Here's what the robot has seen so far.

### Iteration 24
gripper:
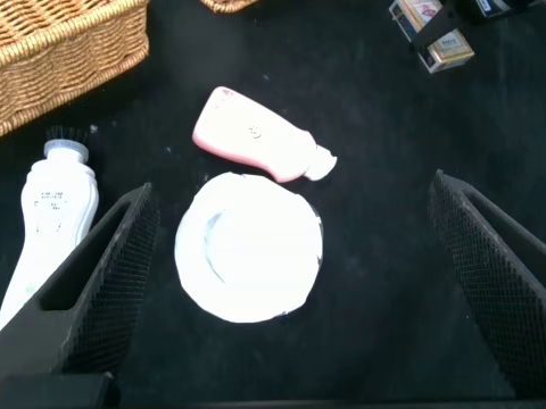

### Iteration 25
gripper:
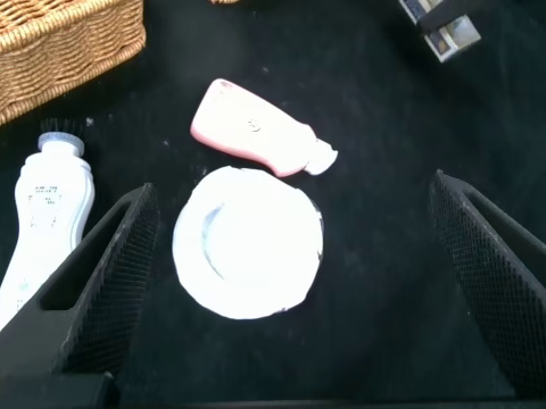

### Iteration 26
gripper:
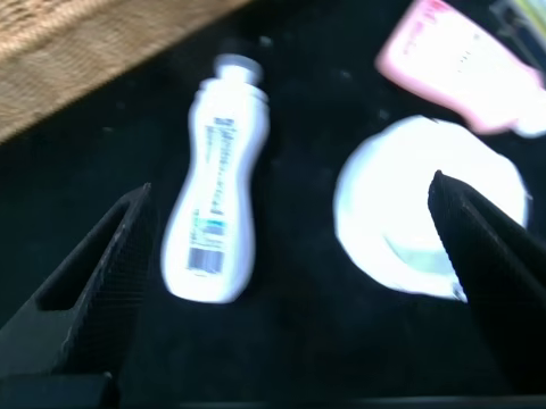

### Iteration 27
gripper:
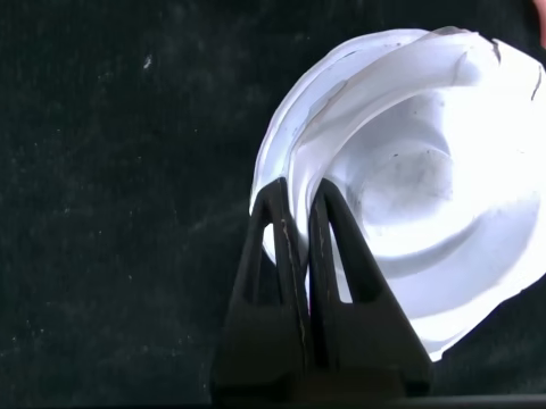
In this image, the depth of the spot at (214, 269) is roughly 4.9 inches.
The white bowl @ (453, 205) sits 4.8 inches from the camera.
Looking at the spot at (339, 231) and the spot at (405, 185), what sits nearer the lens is the spot at (339, 231).
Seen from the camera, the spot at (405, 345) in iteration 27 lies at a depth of 2.7 inches.
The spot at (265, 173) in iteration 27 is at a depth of 4.5 inches.
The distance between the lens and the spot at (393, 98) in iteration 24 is 15.2 inches.
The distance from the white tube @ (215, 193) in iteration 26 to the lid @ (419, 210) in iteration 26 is 4.4 inches.
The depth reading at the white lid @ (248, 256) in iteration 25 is 9.5 inches.
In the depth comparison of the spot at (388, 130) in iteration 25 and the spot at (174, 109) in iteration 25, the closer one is the spot at (174, 109) in iteration 25.
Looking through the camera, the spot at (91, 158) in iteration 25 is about 10.1 inches away.
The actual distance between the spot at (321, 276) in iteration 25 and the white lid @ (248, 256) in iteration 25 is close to 2.8 inches.
